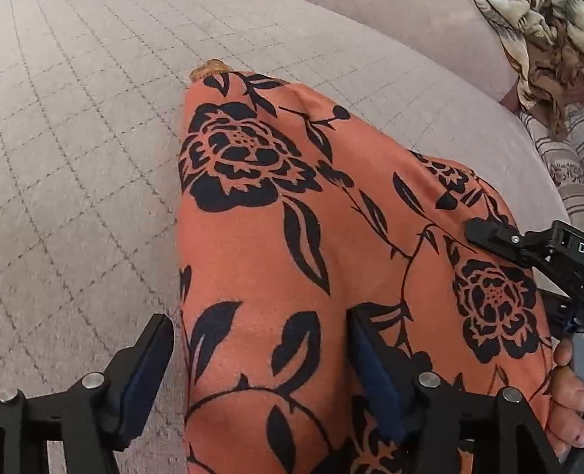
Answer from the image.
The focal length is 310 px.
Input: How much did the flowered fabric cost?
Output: The photo doesn't show what the fabric cost.
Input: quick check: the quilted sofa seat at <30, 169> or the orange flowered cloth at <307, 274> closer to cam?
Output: the orange flowered cloth
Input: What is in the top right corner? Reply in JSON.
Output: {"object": "patterned fabric"}
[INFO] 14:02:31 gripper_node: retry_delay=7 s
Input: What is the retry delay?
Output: The retry delay is 7 s.
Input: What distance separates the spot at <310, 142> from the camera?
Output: around 16.0 cm
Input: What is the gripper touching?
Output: The orange floral fabric
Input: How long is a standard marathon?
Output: About 42.2 kilometres
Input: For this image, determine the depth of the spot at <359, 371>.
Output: around 9.3 cm
